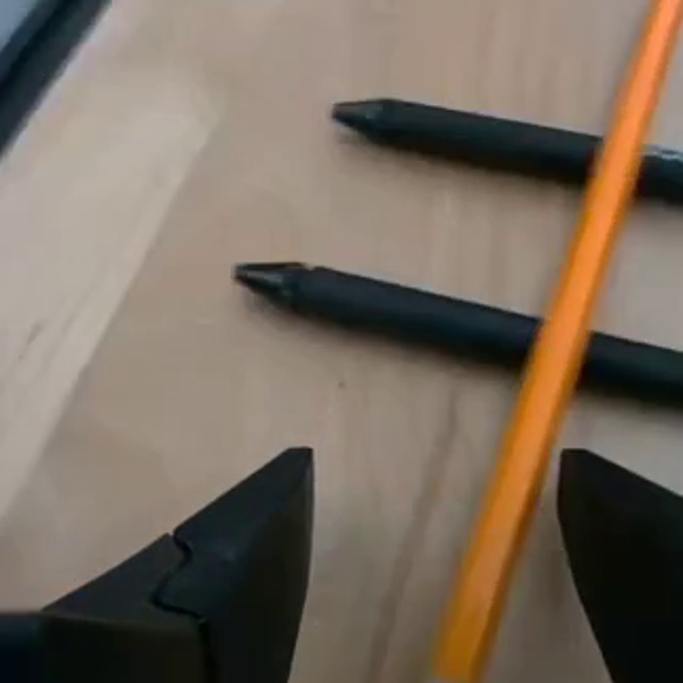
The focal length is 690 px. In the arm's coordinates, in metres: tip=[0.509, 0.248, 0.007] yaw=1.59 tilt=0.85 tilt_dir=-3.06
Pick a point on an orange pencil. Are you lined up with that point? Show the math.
Orange pencil: at (561, 345)
Where the gripper would land, going straight down: (433, 491)
Error right in the image ≈ 0.021 m
Error up in the image ≈ 0.021 m
Image right, in the arm's axes = (cos(yaw), sin(yaw)) = (cos(1.59), sin(1.59)) = (-0.019, 1.000)
Image up, in the arm's axes = (-sin(yaw), cos(yaw)) = (-1.000, -0.019)
Move = error right × image right + error up × image up = 0.021 × (-0.019, 1.000) + 0.021 × (-1.000, -0.019) = (-0.021, 0.021) m
Target = tip + move = (0.509, 0.248) + (-0.021, 0.021) = (0.488, 0.269) m
Distance to move = √((-0.021)² + 0.021²) = 0.030 m
Lined up (within 0.02 m)? 0.030 ≥ 0.02, so no
